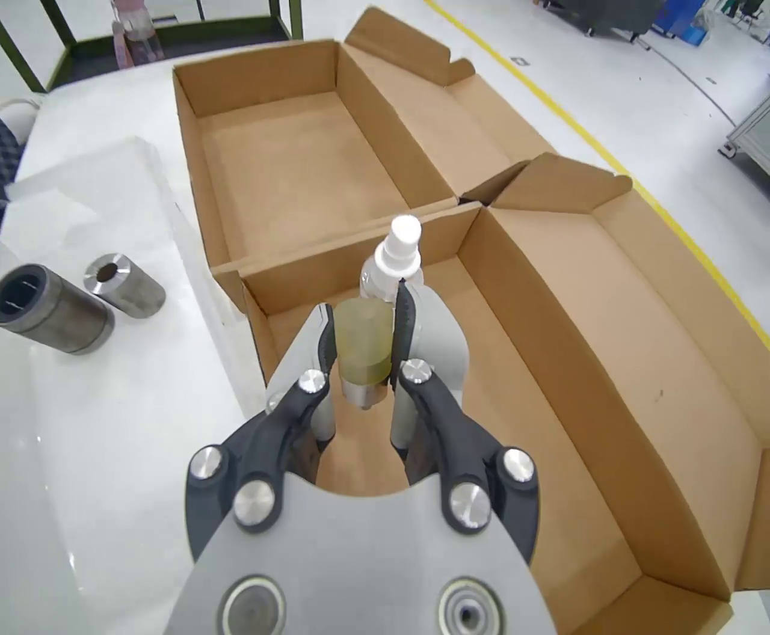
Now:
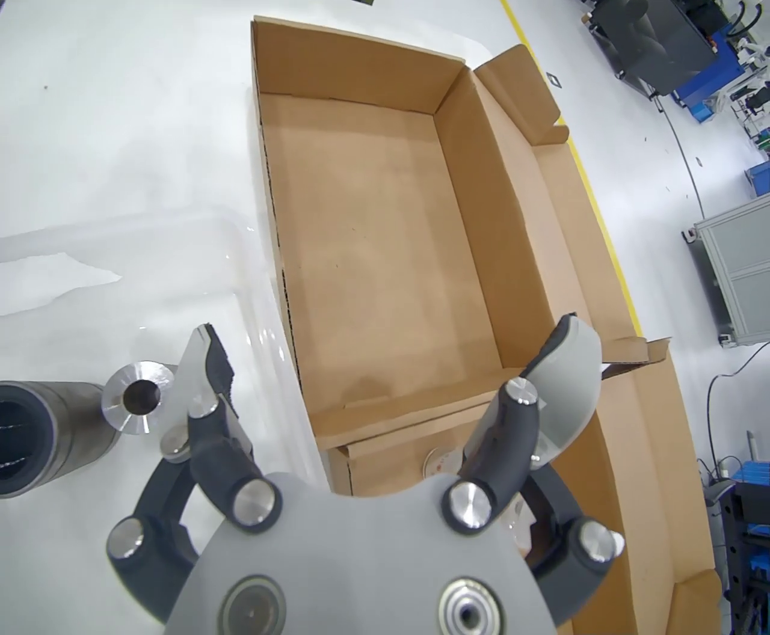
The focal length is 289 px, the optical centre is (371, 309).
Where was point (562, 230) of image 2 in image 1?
[489, 136]
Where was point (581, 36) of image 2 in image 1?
[537, 17]
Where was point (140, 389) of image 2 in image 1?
[107, 268]
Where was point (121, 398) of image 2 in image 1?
[95, 274]
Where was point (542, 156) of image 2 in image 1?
[457, 91]
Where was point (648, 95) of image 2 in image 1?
[628, 39]
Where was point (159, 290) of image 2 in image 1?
[135, 236]
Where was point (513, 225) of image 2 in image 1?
[394, 123]
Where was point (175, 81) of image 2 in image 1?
[146, 129]
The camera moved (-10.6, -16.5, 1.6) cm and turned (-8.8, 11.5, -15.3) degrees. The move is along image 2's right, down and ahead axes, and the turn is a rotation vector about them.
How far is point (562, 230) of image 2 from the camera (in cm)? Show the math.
In image 1: (489, 136)
Lens distortion: too large to triangulate
Depth ~ 39.7 cm
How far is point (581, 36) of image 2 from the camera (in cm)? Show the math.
In image 1: (537, 17)
Lens distortion: too large to triangulate
Depth ~ 236.5 cm
